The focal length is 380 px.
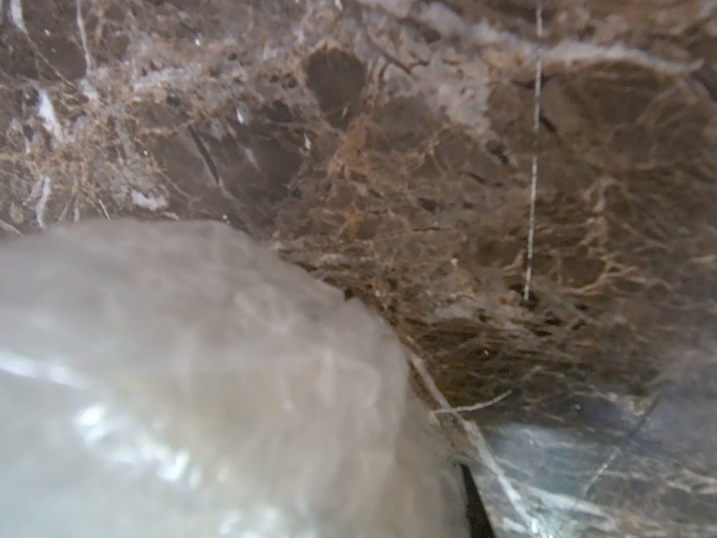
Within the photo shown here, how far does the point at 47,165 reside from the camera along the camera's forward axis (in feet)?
0.527

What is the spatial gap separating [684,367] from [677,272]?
0.072 ft

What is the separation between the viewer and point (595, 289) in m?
0.080

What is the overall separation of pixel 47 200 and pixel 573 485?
209 millimetres

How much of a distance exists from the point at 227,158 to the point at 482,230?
0.078m

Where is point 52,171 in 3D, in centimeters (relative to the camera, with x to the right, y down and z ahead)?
(-11.0, -3.3, 16.1)

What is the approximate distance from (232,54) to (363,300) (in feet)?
0.233

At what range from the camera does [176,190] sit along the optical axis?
0.133m

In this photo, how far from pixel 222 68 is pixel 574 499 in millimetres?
149

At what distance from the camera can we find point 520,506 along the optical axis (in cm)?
10.7

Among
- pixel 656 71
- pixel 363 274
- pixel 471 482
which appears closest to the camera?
pixel 656 71

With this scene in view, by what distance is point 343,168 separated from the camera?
0.102 m

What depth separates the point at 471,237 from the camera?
9.0cm

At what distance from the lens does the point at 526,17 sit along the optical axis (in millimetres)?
72

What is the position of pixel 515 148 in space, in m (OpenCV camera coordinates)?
(0.035, -0.025, 0.080)

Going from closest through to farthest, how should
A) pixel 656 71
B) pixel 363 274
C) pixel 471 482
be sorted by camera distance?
1. pixel 656 71
2. pixel 471 482
3. pixel 363 274

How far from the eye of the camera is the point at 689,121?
6.3 centimetres

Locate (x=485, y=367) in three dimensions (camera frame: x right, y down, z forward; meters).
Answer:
(0.035, 0.025, 0.099)

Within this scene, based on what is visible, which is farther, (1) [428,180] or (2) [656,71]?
(1) [428,180]

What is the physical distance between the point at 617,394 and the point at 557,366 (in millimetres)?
15

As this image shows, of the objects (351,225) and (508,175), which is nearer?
(508,175)

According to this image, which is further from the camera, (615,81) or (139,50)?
(139,50)

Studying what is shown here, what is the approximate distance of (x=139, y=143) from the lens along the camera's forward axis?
0.135m
